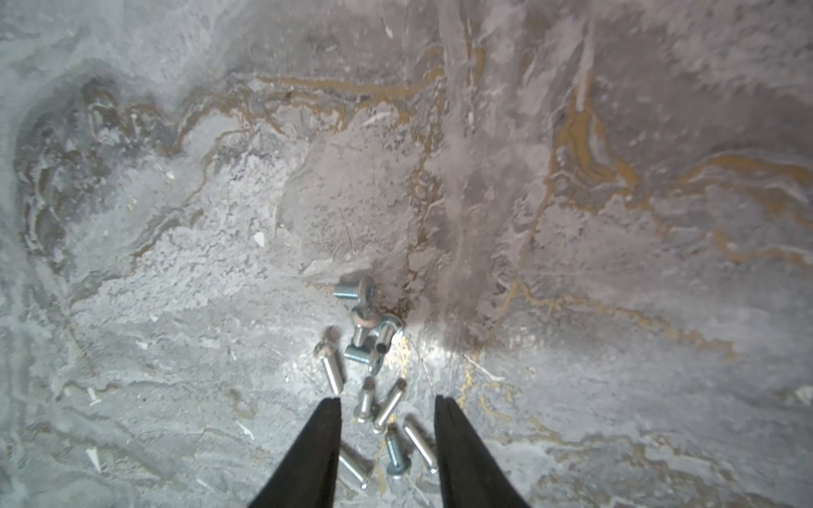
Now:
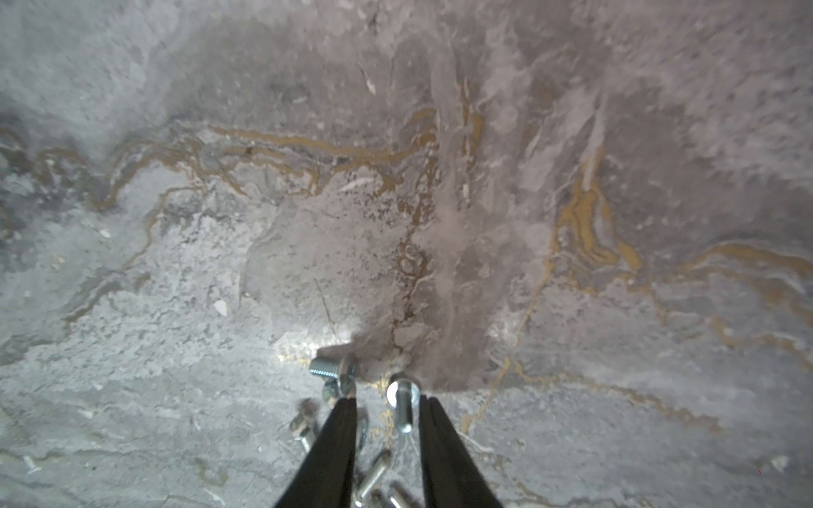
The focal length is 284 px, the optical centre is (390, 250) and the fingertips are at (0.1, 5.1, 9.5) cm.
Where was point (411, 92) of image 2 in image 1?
[423, 34]
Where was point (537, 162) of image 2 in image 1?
[534, 87]
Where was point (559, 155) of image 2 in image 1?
[553, 80]
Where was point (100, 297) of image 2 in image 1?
[162, 233]
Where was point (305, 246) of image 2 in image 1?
[332, 177]
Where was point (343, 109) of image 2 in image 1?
[366, 53]
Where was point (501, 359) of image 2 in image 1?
[508, 282]
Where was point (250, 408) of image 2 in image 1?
[280, 337]
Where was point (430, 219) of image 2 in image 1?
[439, 147]
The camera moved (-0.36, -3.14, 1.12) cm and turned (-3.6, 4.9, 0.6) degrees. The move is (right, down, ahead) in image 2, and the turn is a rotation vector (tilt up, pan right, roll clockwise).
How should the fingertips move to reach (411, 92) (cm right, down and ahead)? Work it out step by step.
Same point in image 1: (423, 34)
Lens distortion: small, but non-square pixels can throw off triangulation
Estimated depth ≈ 7.8 cm
Right of the camera ≈ 0.6 cm
Down from the camera ≈ -4.0 cm
Offset = (right, down, depth) − fingertips = (0.6, -4.0, 7.8) − (0.1, 5.1, 9.5) = (0.5, -9.1, -1.7) cm
Would closing now pinch that exact spot? no
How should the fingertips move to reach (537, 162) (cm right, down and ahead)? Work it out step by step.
Same point in image 1: (534, 87)
Lens distortion: small, but non-square pixels can throw off triangulation
Estimated depth ≈ 8.0 cm
Right of the camera ≈ 4.2 cm
Down from the camera ≈ -2.3 cm
Offset = (right, down, depth) − fingertips = (4.2, -2.3, 8.0) − (0.1, 5.1, 9.5) = (4.1, -7.4, -1.5) cm
Would closing now pinch that exact spot? no
